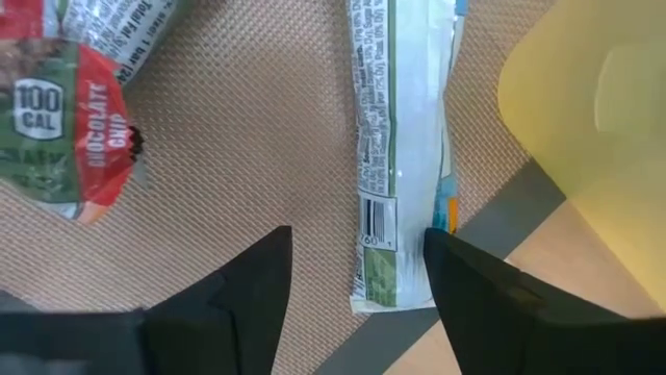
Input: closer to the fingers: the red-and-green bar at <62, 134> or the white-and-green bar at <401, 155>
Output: The white-and-green bar
